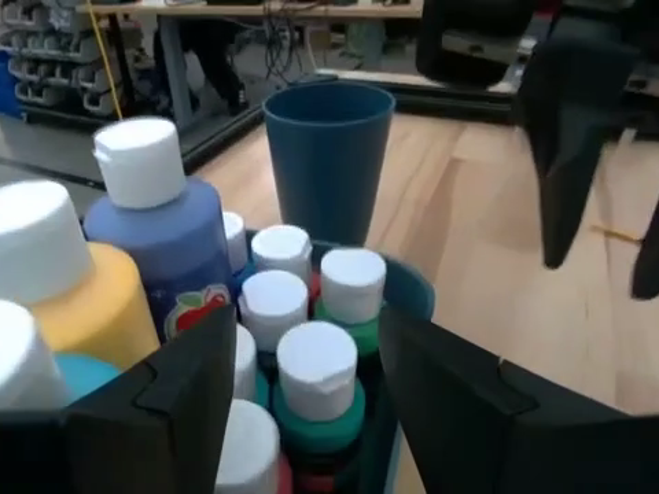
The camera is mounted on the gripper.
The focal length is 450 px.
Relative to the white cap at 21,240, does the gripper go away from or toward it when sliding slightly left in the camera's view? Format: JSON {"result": "toward"}
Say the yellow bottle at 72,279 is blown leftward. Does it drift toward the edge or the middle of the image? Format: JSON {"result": "the edge"}
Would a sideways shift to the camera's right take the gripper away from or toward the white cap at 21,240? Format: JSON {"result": "away from"}
